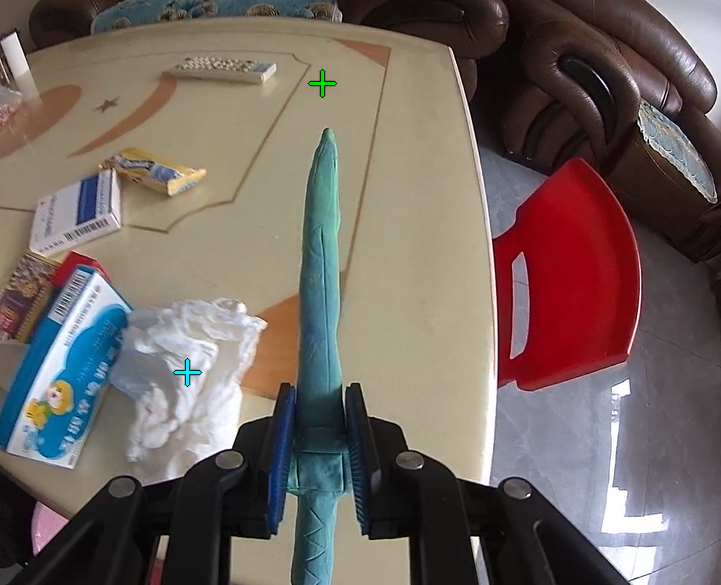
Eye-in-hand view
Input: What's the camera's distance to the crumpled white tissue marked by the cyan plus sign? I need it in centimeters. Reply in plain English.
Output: 15.9 centimeters, roughly.
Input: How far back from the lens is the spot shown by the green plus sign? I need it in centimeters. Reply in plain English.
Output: About 38.0 centimeters.
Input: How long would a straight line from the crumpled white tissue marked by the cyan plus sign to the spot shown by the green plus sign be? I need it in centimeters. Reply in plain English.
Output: Approximately 37.7 centimeters.
